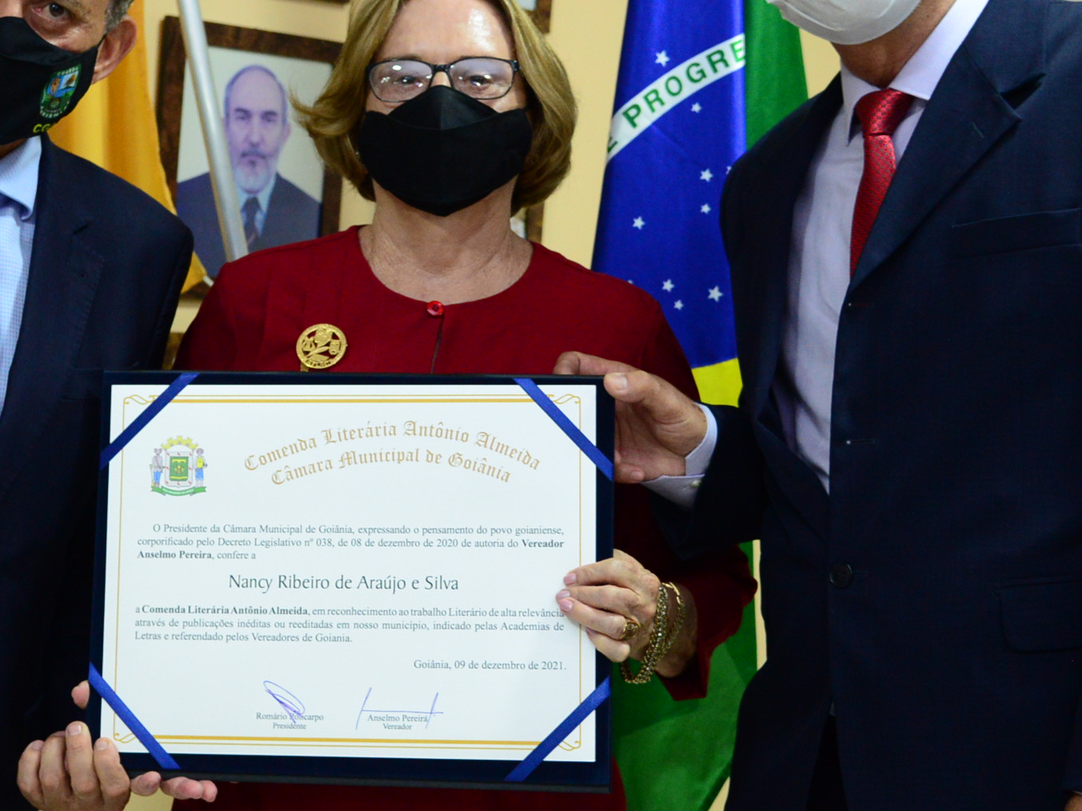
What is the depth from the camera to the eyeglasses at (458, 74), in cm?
187.0
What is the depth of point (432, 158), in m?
1.790
